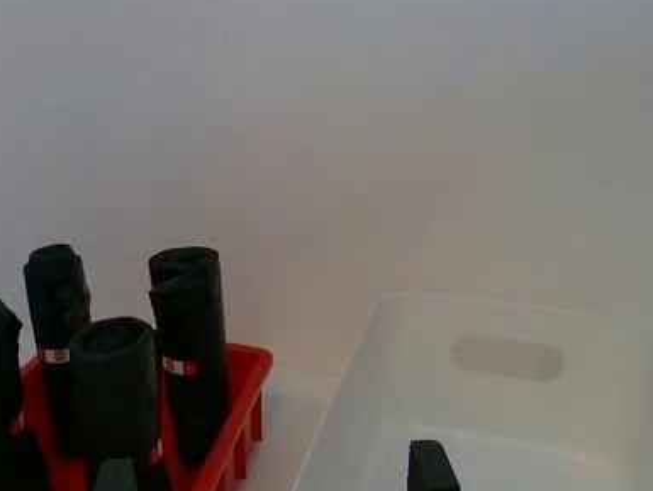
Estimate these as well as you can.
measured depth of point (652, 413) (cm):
44.9
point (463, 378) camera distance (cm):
51.6
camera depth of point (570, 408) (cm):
50.0
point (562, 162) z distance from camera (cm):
51.7
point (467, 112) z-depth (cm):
51.7
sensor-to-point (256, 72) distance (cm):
53.5
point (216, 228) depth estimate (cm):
58.9
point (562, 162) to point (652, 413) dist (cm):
18.6
